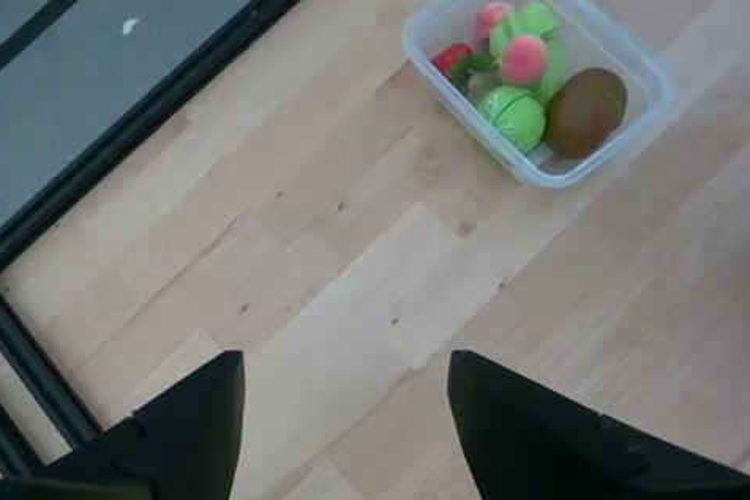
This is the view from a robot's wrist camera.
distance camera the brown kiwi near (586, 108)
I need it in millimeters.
Roughly 352 mm.
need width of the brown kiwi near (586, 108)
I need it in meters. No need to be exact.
Roughly 0.05 m.
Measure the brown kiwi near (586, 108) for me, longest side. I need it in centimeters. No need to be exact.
Roughly 7 cm.
